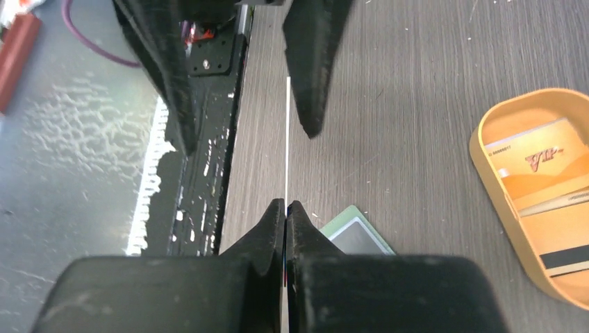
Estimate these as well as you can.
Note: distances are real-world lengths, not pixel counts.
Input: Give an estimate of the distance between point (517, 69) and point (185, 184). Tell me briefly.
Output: Looks like 42.0 centimetres.
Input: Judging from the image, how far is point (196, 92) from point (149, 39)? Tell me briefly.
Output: Estimated: 33.8 centimetres.
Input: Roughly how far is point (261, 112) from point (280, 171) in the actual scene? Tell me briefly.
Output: About 8.8 centimetres, straight-line.
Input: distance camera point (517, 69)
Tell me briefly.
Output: 32.8 centimetres.
